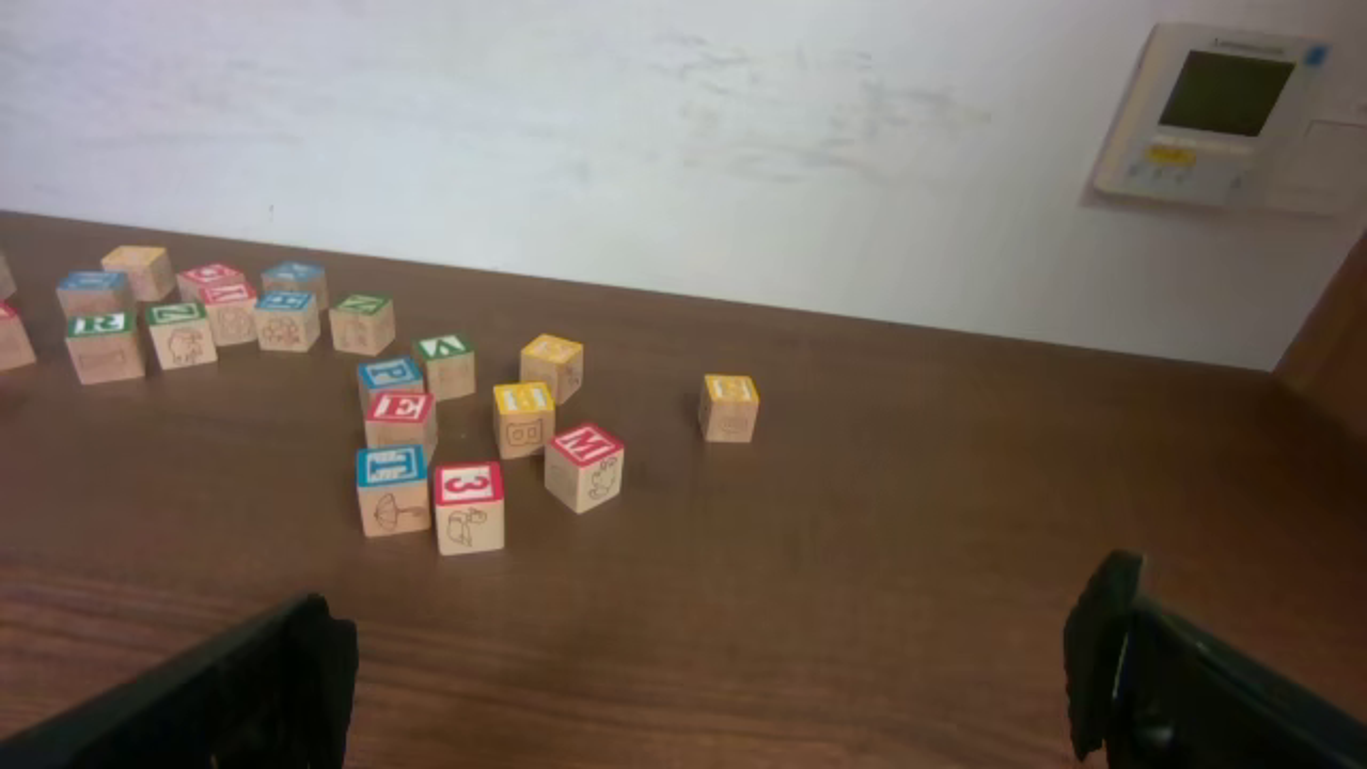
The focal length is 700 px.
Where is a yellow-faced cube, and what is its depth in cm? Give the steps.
Location: (552, 355)
Opposite edges: (521, 360), (581, 376)
Apparent size = sqrt((581 - 521)**2 + (376 - 360)**2) = 62 px
Physical size ~ 4.1 cm
Depth = focal length * physical size / apparent size = 700 * 4.1 / 62 = 46.3 cm
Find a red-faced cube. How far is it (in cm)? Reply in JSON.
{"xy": [400, 417], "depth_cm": 36.4}
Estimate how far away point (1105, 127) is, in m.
0.542
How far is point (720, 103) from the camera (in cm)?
54.1
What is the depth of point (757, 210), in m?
0.585
